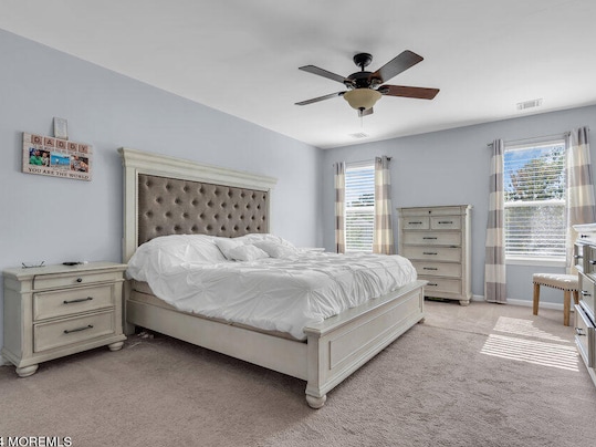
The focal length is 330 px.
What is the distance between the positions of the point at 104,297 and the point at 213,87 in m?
2.32

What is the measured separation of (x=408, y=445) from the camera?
5.05 ft

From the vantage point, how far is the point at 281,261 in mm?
3262

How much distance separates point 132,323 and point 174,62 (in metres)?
2.49

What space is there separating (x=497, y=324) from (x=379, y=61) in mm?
2958

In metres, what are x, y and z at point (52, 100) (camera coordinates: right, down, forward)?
(-2.05, -1.03, 2.88)

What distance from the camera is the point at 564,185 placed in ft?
13.4

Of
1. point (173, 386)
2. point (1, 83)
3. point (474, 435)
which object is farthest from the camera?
point (1, 83)

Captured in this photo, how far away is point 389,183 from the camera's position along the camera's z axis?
5455 millimetres

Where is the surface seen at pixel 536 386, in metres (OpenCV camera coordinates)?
(1.58, 1.08, 2.07)

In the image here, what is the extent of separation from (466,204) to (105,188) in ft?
14.9

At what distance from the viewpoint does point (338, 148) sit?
6.06 meters

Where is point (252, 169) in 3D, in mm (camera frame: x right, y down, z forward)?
(-636, -767, 4736)

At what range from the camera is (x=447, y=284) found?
4.43 m

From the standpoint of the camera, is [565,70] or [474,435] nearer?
[474,435]

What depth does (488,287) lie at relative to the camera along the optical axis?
4.45 m

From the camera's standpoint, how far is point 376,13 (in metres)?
2.28

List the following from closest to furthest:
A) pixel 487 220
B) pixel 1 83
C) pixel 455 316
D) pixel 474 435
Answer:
1. pixel 474 435
2. pixel 1 83
3. pixel 455 316
4. pixel 487 220

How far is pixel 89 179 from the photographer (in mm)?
3078

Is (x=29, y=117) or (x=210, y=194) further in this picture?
(x=210, y=194)

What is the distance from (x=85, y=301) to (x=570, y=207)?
17.3ft

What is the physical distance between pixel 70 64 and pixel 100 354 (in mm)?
2495
